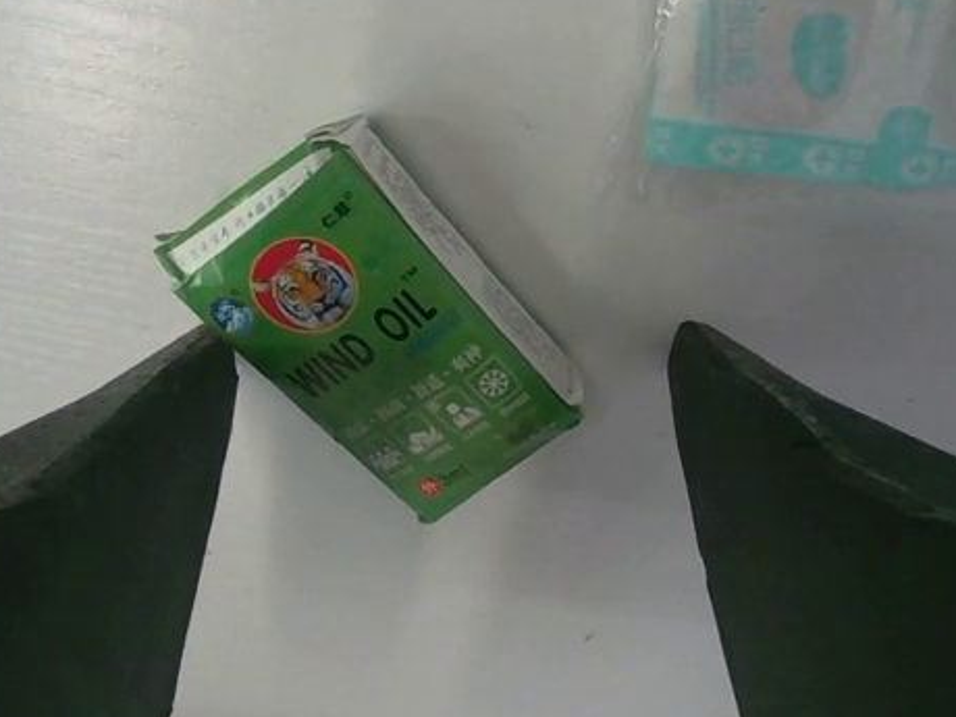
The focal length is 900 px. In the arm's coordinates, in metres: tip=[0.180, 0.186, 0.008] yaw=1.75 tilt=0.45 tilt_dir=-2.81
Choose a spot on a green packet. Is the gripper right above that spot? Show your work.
Green packet: at (321, 264)
Going straight down, the gripper lands at: (449, 342)
Offset right in the picture ≈ -0.016 m
Offset up in the picture ≈ 0.023 m
Picture right, in the arm's axes = (cos(yaw), sin(yaw)) = (cos(1.75), sin(1.75)) = (-0.178, 0.984)
Picture up, in the arm's axes = (-sin(yaw), cos(yaw)) = (-0.984, -0.178)
Move = offset right * picture right + offset up * picture up = -0.016 * (-0.178, 0.984) + 0.023 * (-0.984, -0.178) = (-0.020, -0.020) m
New position = tip + move = (0.180, 0.186) + (-0.020, -0.020) = (0.160, 0.166) m
Length of the move = sqrt((-0.020)^2 + (-0.020)^2) = 0.028 m
Lined up (within 0.02 m)? 0.028 >= 0.02, so no
